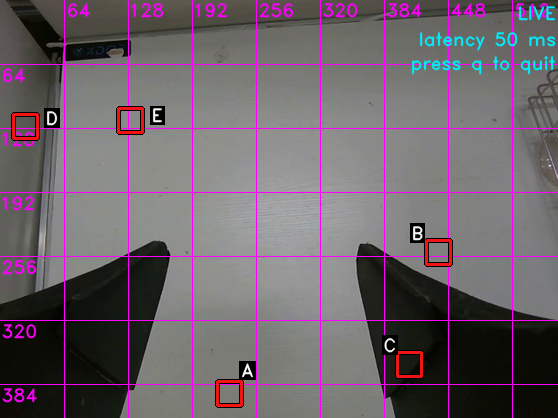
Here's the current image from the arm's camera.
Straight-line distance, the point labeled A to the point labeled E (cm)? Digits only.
43
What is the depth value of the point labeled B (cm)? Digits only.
50
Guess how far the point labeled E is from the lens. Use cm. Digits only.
54
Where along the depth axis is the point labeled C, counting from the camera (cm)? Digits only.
9
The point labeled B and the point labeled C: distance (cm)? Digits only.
45
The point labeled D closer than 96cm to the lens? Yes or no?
Yes
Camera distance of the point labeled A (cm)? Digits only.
44
